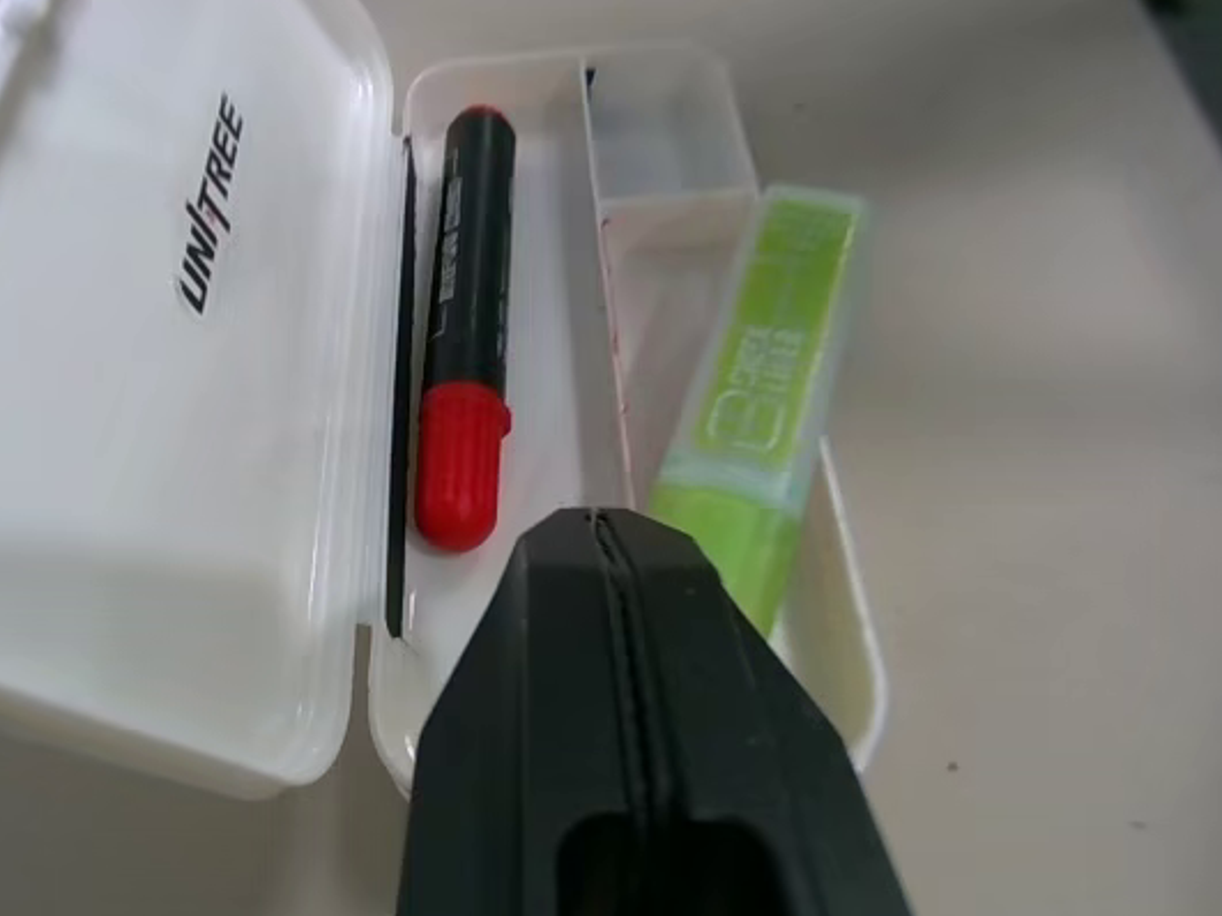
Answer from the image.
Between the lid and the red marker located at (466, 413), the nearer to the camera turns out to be the lid.
